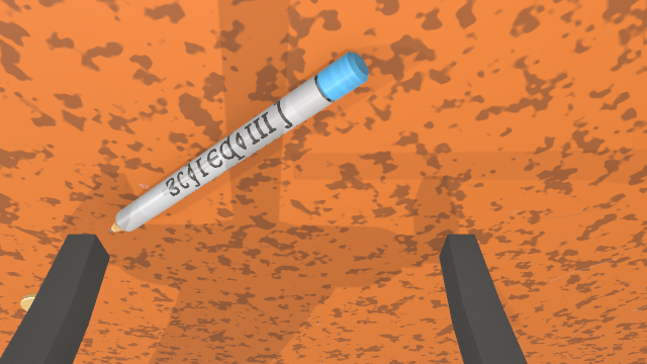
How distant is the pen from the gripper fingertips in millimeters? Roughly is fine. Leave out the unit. 29
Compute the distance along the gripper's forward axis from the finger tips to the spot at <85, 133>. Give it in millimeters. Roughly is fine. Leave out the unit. 27
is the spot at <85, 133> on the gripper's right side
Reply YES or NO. NO
